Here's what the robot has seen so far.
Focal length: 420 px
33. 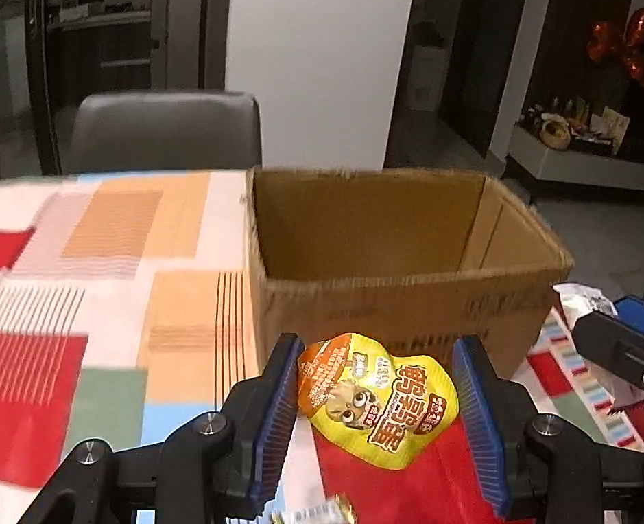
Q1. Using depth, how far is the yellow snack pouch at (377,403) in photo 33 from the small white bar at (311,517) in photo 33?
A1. around 0.21 m

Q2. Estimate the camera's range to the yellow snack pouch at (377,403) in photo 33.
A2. around 0.10 m

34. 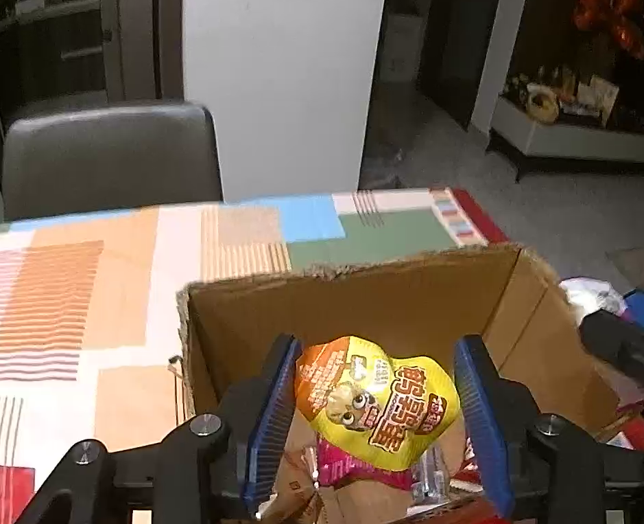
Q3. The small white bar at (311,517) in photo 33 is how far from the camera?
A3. around 0.26 m

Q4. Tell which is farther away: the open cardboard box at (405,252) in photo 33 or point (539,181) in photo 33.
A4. point (539,181) in photo 33

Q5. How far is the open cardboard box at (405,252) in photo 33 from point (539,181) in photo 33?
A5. around 2.21 m

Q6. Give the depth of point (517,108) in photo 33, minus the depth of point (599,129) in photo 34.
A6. 0.34 m

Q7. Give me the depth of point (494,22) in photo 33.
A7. around 2.52 m

